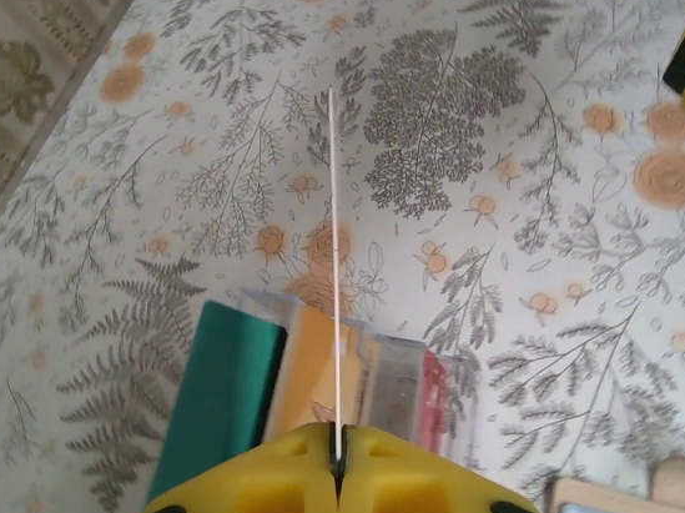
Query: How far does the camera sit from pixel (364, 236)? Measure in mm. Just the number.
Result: 305
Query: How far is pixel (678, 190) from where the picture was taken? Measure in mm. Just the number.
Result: 280
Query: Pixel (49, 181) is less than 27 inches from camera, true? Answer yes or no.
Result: Yes
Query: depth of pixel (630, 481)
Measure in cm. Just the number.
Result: 22.7
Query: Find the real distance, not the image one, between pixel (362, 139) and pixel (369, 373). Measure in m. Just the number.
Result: 0.178
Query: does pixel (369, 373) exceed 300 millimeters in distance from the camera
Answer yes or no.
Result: No
